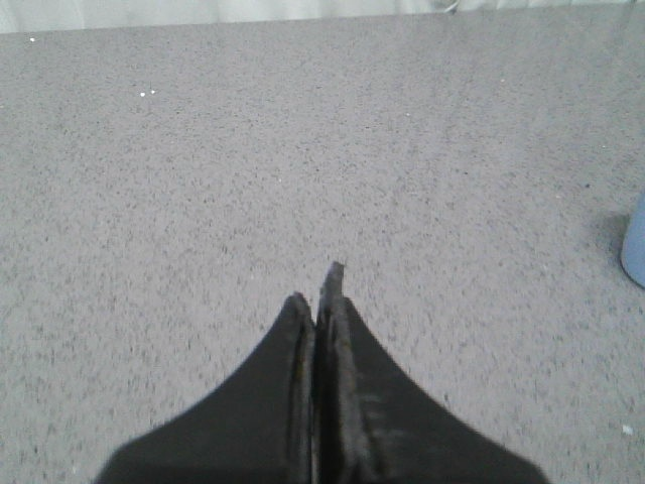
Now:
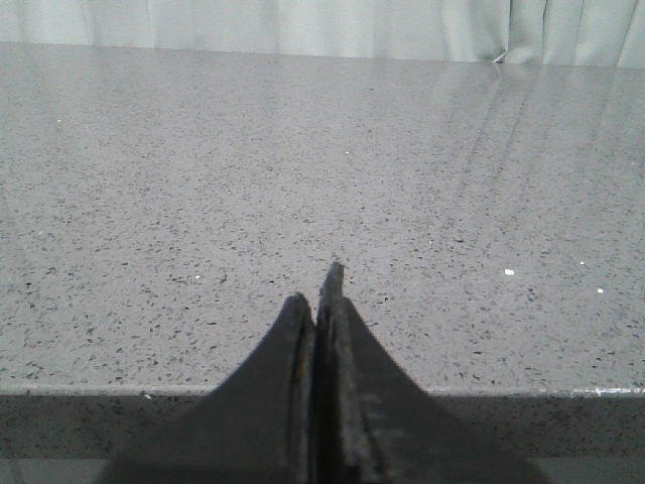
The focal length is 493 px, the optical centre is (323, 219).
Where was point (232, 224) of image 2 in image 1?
[197, 344]
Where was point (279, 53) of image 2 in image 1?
[221, 22]
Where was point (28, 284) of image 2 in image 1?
[36, 455]
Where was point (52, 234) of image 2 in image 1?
[41, 382]
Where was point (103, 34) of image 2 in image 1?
[26, 20]
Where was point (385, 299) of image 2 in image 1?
hidden
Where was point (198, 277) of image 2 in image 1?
hidden
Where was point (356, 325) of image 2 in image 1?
on the gripper
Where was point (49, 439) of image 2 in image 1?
out of view
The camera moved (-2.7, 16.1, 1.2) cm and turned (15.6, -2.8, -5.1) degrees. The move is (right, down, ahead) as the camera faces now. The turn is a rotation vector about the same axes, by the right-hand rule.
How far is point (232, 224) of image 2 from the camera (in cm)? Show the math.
Same point in image 1: (197, 344)
Lens distortion: small
Without the rotation = (197, 344) rotated by (-15.6, 2.8, 5.1) degrees = (192, 486)
Disparity in y = 486 - 224 = 262 px
Pixels from centre = 486 - 219 = 267 px
Depth = (focal length * move down - pixels from centre * move ahead) / disparity = (493 * 16.1 - 267 * 1.2) / 262 = (7937.3 - 320.4) / 262 = 7616.9 / 262 = 29.1 cm
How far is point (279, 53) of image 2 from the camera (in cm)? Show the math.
Same point in image 1: (221, 22)
Lens distortion: small
Without the rotation = (221, 22) rotated by (-15.6, 2.8, 5.1) degrees = (263, 160)
Disparity in y = 160 - 53 = 107 px
Pixels from centre = 160 - 219 = -59 px
Depth = (focal length * move down - pixels from centre * move ahead) / disparity = (493 * 16.1 - (-59) * 1.2) / 107 = (7937.3 - (-70.8)) / 107 = 8008.1 / 107 = 74.8 cm
